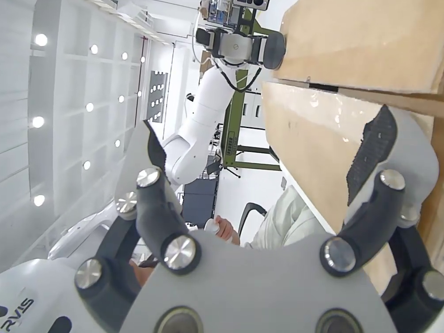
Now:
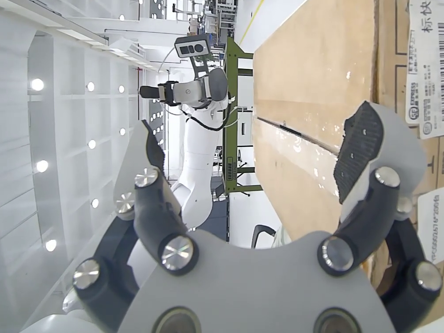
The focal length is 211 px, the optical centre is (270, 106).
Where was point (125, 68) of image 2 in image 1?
[131, 35]
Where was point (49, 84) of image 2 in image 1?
[53, 41]
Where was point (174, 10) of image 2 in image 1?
out of view
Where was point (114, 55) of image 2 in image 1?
[121, 20]
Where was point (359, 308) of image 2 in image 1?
on the gripper
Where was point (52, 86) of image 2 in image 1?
[55, 43]
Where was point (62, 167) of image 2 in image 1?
[58, 126]
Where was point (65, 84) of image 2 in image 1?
[69, 42]
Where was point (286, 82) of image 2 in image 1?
[332, 34]
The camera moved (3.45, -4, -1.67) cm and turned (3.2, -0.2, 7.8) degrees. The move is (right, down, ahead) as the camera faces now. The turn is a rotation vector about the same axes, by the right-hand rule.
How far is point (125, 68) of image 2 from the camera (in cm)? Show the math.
Same point in image 1: (131, 35)
Lens distortion: small
With the camera's turn undone = (131, 35) rotated by (-3.2, 0.2, -7.8) degrees = (127, 67)
Shift in x = 127 - 125 = 2 px, too small to triangulate
Estimated depth ≈ 599.2 cm
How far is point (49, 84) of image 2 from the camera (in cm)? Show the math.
Same point in image 1: (53, 41)
Lens distortion: too large to triangulate
Estimated depth ≈ 366.3 cm
